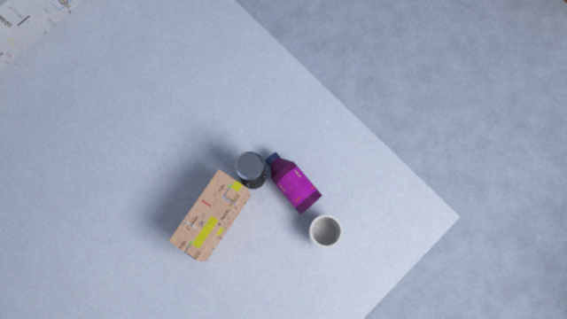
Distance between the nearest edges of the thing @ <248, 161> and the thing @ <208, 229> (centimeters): 0.8 centimetres
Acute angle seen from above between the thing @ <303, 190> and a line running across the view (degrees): 50 deg
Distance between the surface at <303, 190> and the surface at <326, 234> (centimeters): 11.1 centimetres
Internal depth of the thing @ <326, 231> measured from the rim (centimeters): 5.9 centimetres
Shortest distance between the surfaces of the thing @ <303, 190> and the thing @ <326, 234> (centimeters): 2.7 centimetres
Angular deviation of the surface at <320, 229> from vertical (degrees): 90 deg
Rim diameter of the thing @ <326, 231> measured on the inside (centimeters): 5.4 centimetres
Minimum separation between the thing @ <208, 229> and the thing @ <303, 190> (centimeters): 5.0 centimetres
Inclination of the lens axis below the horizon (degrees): 79 deg
